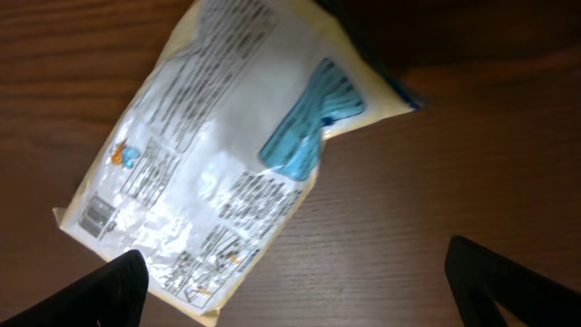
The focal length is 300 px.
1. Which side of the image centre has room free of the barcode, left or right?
right
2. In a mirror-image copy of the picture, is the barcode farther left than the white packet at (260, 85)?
no
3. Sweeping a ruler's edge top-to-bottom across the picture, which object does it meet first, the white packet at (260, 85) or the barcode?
the white packet
